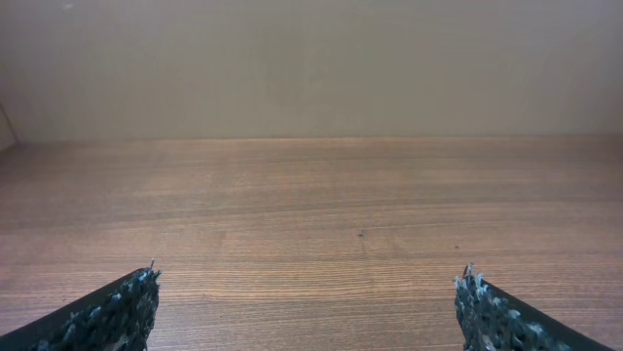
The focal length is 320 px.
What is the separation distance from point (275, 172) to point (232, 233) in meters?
0.15

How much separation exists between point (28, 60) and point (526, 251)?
80.4 cm

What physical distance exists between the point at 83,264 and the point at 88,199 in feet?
0.46

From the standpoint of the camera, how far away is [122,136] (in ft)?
2.01

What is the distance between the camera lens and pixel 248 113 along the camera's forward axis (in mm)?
602

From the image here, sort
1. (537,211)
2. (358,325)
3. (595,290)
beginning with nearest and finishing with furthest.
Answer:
1. (358,325)
2. (595,290)
3. (537,211)

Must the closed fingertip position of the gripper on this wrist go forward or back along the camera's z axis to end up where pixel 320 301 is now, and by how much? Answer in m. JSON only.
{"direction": "forward", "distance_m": 0.198}

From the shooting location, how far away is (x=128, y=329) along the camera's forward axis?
81mm

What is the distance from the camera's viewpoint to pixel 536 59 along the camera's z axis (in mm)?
570

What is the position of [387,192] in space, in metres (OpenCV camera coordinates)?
(0.108, 0.023, 0.454)

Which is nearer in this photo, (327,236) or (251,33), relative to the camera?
(327,236)

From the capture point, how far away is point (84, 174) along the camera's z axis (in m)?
0.50

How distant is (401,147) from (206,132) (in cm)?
37.4

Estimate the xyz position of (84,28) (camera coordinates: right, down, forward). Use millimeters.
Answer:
(-379, -245, 518)

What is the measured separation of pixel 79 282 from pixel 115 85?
391mm

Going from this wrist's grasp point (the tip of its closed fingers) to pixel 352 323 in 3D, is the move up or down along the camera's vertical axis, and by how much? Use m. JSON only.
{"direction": "down", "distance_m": 0.094}

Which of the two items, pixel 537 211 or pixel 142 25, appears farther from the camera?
pixel 142 25

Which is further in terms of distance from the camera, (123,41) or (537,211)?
(123,41)

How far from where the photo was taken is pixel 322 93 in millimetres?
589

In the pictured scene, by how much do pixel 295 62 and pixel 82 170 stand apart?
1.302 ft

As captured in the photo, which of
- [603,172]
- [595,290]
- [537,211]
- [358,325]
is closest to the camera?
[358,325]

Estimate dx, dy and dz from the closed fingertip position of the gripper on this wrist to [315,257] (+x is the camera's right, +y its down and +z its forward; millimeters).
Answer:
(4, 54, 248)

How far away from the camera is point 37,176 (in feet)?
1.61

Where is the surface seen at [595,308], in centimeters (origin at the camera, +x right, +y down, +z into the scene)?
(26.0, 12.1, 28.8)

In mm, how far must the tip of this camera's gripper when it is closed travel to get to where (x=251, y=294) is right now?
226

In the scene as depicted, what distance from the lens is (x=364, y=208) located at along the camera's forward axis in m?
0.42

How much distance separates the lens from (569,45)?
55.9 centimetres
